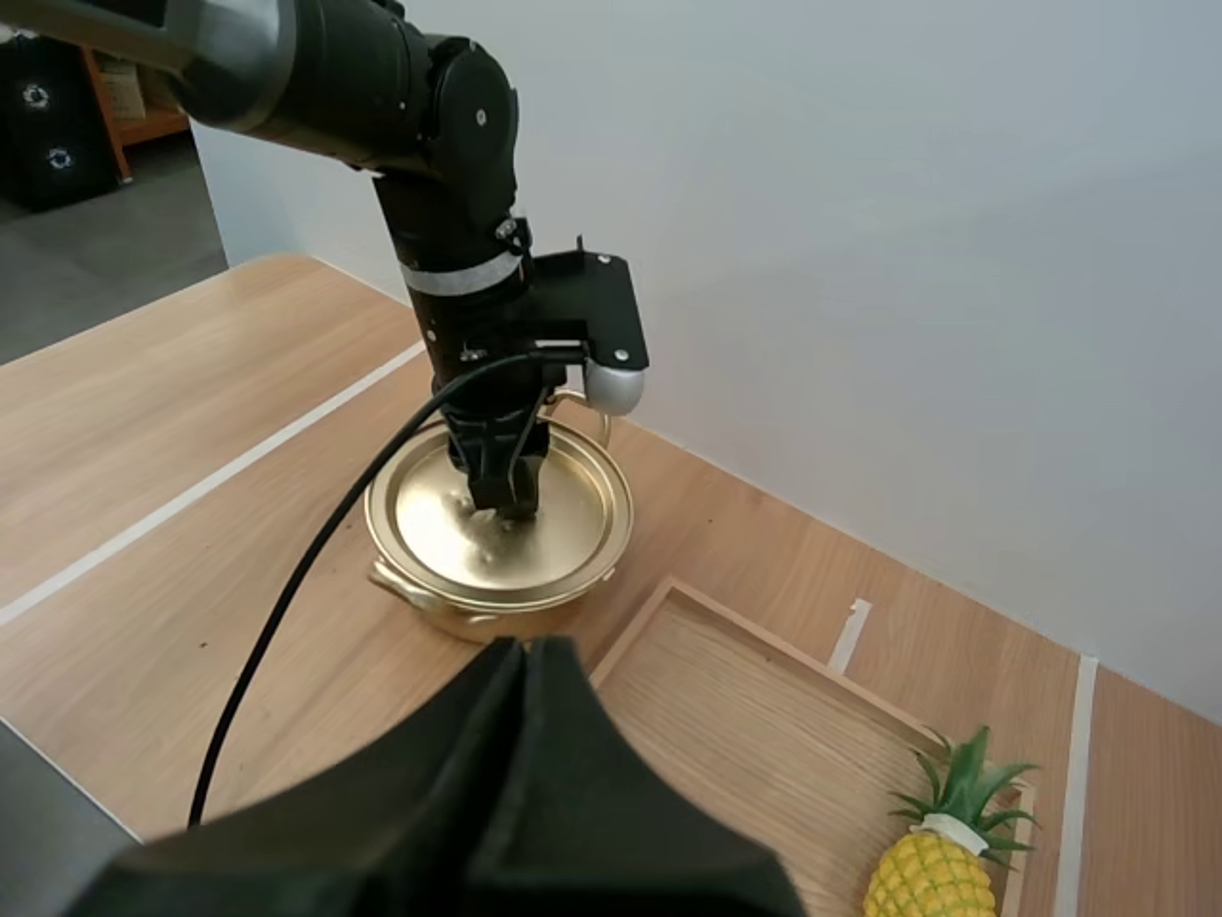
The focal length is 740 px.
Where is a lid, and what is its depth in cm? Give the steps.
Pixel: (485, 562)
Endpoints: (369, 522), (632, 513)
Span in pixels = sqrt((632 - 369)^2 + (522 - 513)^2) = 263 px
True span ≈ 16.4 cm
Distance = focal length * true span / span in pixels = 740 * 16.4 / 263 = 46.1 cm
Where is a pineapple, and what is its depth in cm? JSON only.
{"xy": [930, 877], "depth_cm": 35.4}
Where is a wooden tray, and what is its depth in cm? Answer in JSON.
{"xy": [766, 736], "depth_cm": 45.5}
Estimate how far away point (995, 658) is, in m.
0.54
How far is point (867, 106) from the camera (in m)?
0.42
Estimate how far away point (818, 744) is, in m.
0.46
